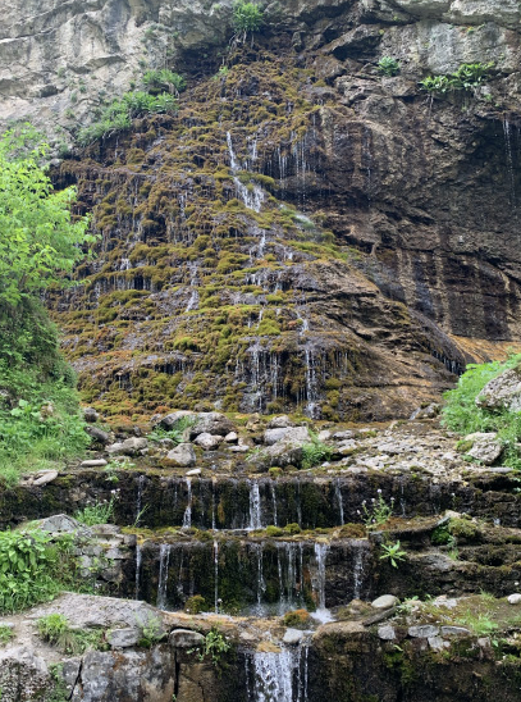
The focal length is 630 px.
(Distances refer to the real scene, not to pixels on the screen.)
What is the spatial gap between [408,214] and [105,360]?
14.0 meters

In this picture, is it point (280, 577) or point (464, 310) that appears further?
point (464, 310)

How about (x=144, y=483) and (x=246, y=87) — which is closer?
(x=144, y=483)

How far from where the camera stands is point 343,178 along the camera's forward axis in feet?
79.9

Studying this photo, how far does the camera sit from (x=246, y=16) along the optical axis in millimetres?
28354

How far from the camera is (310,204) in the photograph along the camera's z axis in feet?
79.0

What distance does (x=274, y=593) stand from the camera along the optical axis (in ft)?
23.2

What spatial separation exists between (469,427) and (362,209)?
621 inches

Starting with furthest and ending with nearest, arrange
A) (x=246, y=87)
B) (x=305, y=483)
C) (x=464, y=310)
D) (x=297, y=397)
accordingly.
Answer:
(x=246, y=87) > (x=464, y=310) > (x=297, y=397) > (x=305, y=483)

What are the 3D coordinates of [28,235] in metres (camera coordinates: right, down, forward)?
(-3.90, -1.95, 10.55)

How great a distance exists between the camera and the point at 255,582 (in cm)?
712

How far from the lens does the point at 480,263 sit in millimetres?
24224

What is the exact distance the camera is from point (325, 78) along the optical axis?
1074 inches

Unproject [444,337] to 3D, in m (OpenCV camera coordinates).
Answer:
(5.44, -0.39, 18.68)

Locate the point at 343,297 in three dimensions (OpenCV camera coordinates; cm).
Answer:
(226, -144, 1716)

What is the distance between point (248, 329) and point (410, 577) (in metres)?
9.56

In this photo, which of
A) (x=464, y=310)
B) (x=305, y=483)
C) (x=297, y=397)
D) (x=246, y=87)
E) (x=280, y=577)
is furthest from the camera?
(x=246, y=87)

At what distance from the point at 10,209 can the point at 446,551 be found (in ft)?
27.9

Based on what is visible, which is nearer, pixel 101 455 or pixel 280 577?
pixel 280 577

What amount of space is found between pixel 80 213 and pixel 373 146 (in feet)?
37.9

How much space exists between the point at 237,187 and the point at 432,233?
25.3 ft

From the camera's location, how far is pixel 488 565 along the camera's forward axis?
6.57 meters

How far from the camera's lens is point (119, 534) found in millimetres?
7131
